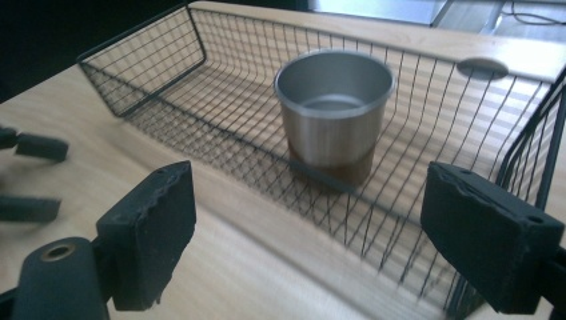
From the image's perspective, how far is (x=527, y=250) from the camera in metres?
0.060

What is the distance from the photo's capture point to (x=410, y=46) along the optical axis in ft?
1.228

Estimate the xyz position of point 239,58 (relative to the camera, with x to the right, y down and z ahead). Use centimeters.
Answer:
(-6.0, -14.3, 40.7)

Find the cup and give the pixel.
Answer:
(334,111)

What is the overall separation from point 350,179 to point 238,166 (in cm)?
10.4

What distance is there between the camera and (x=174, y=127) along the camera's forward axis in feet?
1.047

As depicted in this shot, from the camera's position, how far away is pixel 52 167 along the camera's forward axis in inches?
11.99

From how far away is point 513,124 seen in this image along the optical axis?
256mm

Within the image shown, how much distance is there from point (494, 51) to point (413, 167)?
22.2cm

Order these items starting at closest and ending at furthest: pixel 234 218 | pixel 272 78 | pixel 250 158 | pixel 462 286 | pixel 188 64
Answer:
1. pixel 462 286
2. pixel 234 218
3. pixel 250 158
4. pixel 272 78
5. pixel 188 64

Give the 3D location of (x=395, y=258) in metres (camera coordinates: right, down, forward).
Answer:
(0.075, 0.065, 0.192)

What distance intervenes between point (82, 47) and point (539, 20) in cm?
228.6

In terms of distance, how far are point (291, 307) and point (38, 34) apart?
4.012ft

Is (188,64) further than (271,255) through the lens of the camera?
Yes

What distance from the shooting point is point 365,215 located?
0.702 ft

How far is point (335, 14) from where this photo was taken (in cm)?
190.3

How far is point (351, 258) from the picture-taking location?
0.196 meters
